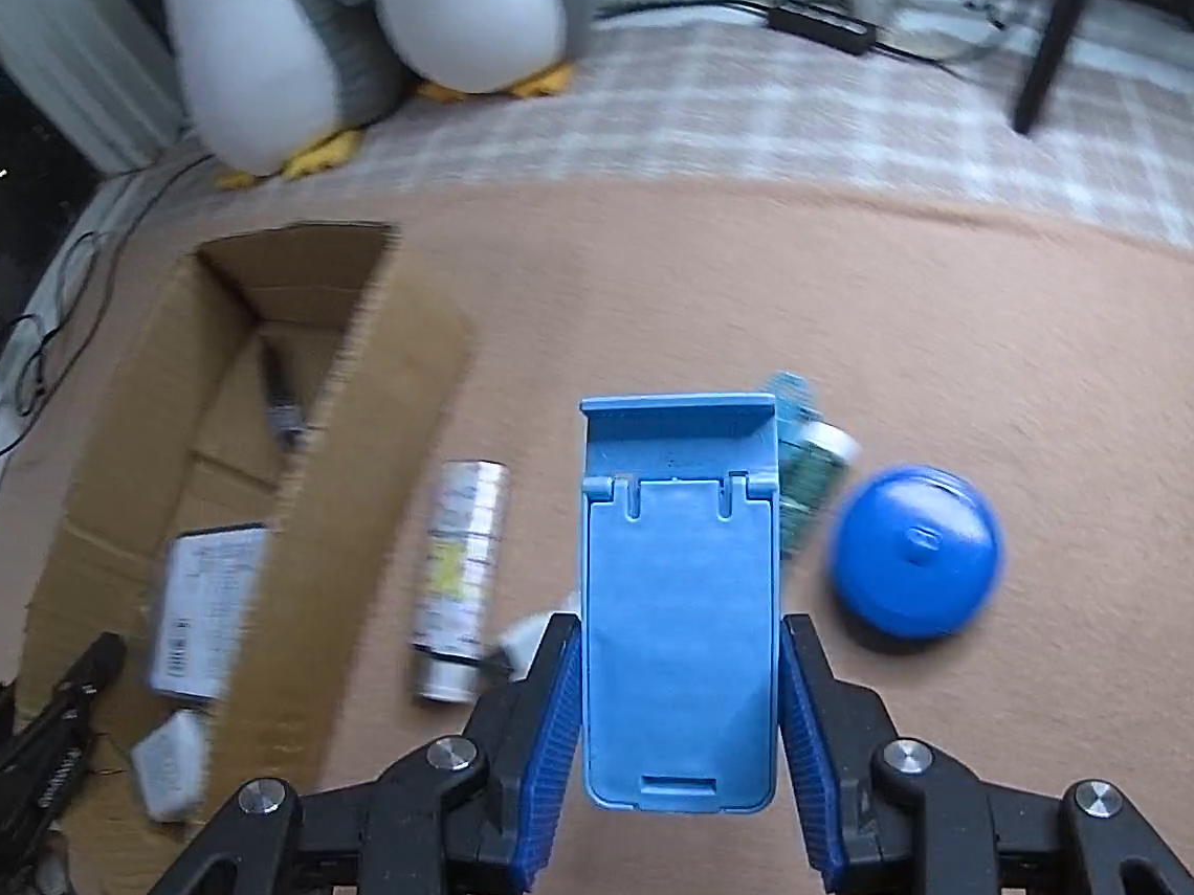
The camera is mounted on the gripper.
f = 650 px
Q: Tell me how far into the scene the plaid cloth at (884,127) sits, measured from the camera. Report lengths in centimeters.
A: 25.8 centimeters.
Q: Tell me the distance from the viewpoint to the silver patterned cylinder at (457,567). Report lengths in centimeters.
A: 20.3 centimeters.
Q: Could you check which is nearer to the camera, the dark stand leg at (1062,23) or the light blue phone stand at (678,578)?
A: The light blue phone stand.
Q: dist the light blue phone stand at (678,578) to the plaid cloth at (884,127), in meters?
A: 0.247 meters.
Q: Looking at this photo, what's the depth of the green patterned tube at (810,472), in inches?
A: 7.3 inches.
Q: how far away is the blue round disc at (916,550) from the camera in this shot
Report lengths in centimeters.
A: 17.0 centimeters.
